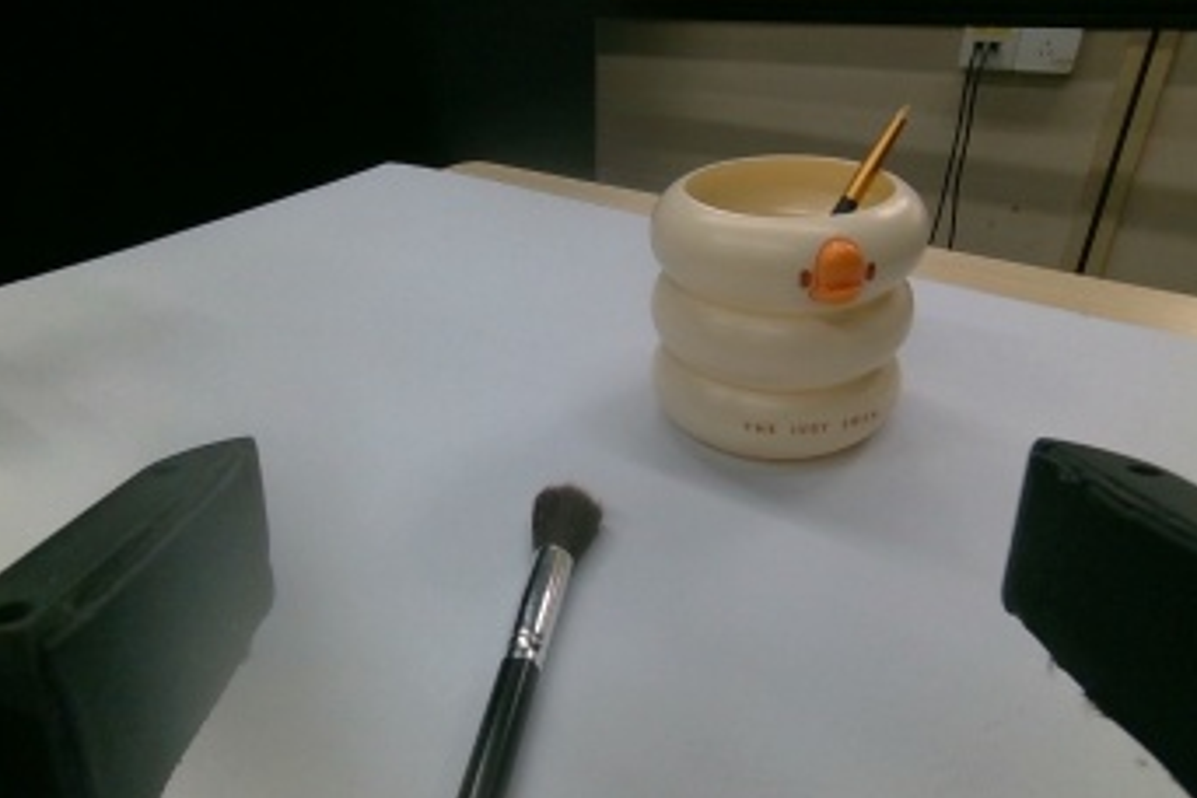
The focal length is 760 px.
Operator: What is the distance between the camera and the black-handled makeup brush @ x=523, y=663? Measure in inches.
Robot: 8.8
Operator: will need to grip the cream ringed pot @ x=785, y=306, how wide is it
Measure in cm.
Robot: 9.7
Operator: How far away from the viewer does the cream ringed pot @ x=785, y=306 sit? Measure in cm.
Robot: 26.6
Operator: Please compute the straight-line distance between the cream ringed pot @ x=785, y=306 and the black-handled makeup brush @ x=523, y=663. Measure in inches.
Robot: 5.9
